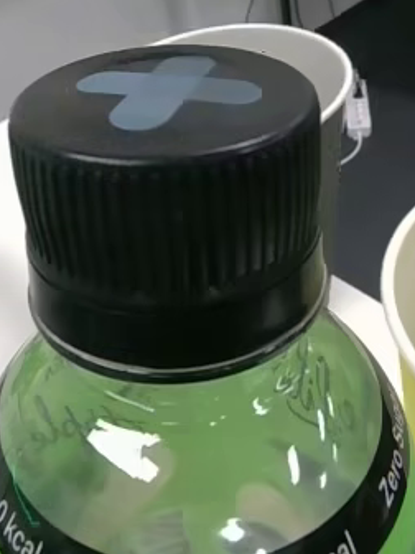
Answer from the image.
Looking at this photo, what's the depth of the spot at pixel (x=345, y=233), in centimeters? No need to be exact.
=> 177 cm.
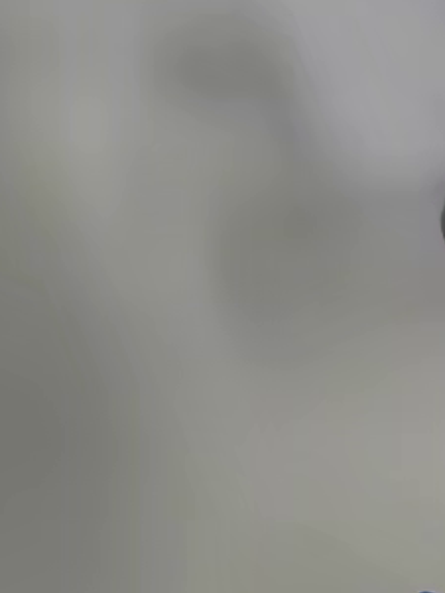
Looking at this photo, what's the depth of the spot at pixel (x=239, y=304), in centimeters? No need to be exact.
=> 57 cm.
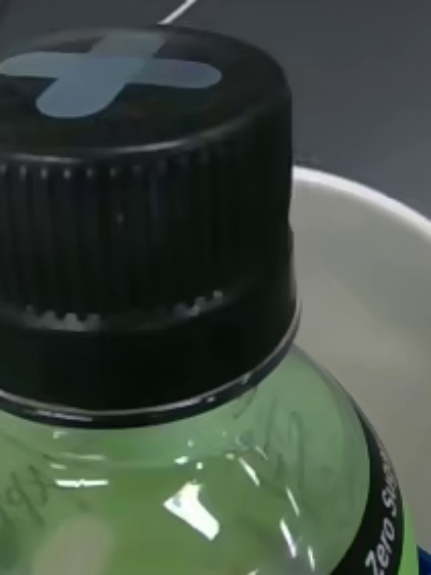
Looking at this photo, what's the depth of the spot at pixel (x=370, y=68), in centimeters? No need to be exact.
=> 137 cm.
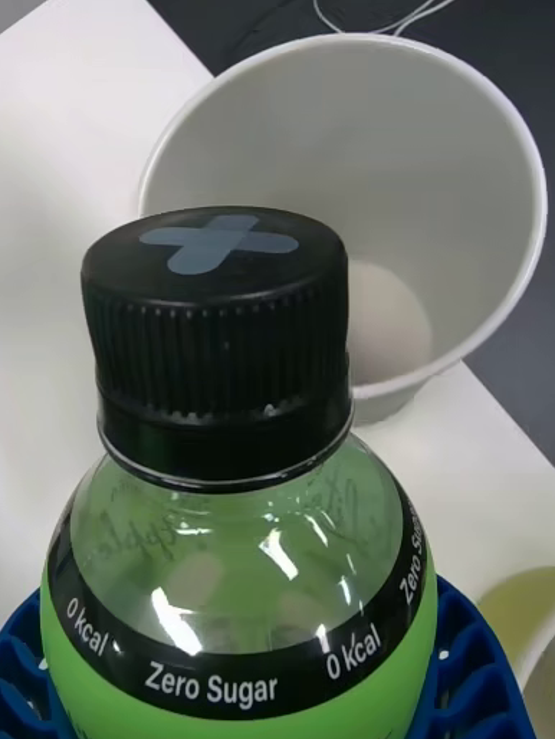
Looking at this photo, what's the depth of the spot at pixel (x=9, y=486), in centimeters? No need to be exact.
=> 52 cm.
